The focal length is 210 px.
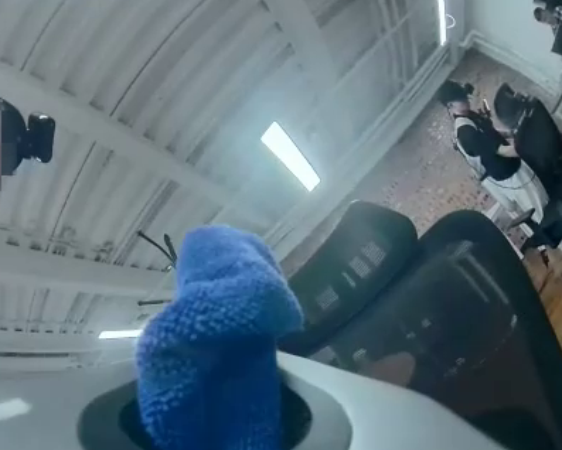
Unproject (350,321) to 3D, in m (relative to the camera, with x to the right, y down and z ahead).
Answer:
(0.127, 0.166, 0.361)

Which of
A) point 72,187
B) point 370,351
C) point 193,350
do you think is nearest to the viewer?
point 193,350

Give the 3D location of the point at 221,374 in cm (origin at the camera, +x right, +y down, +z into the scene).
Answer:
(-1.6, 4.7, 5.6)

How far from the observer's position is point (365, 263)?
1.177 feet

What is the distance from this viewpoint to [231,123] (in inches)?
73.12

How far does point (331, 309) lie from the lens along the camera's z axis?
38.4 cm

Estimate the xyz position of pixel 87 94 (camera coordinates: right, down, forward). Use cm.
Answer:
(-121.7, -93.8, 94.1)

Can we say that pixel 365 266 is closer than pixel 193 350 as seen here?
No

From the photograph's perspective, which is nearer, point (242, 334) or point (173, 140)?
point (242, 334)

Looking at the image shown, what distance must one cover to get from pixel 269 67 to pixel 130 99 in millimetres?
1183

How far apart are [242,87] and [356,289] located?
6.211ft

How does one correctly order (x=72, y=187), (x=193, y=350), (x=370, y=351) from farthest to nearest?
(x=72, y=187) > (x=370, y=351) > (x=193, y=350)

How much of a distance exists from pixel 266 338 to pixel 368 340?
0.34m

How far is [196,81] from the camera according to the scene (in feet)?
4.64

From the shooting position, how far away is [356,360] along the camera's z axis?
33.0 centimetres

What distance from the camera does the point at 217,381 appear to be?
5.5cm

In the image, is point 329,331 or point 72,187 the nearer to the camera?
point 329,331

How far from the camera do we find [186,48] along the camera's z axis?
3.948 ft

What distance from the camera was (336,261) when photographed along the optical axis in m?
0.41

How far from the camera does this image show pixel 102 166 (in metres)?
1.30

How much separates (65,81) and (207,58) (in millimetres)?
1017
